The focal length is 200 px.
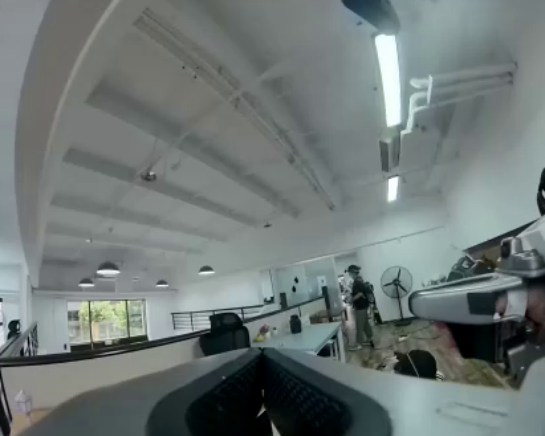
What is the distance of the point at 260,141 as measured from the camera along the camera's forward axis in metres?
3.25

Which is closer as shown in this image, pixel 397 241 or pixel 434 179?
pixel 434 179

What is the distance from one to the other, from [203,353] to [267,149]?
124.51 inches

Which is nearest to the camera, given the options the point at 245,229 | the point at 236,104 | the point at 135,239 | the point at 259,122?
the point at 236,104

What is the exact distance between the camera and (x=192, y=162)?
3538mm

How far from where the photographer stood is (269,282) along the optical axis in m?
5.93

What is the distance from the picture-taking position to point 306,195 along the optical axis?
17.459 feet

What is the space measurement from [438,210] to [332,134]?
378.3cm

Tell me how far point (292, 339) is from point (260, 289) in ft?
13.77

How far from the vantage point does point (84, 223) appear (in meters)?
3.96

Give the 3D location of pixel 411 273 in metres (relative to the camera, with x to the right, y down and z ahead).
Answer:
(3.593, 1.306, 4.429)

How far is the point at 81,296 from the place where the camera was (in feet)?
14.51

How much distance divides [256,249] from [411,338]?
5.03 meters

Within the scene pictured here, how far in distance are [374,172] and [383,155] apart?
1803 millimetres

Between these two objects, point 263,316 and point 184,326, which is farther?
point 184,326

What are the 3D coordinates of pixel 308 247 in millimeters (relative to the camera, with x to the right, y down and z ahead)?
(1083, 863, 5933)

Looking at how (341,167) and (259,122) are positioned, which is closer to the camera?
(259,122)

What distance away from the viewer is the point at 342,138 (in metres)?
3.28

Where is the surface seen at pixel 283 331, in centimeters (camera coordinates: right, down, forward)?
(14.8, 146.2, 230.3)

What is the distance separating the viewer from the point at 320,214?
6.06 metres

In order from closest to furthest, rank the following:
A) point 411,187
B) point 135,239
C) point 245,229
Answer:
point 411,187
point 135,239
point 245,229

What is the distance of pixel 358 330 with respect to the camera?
3.65 metres

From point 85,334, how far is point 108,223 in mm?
3824
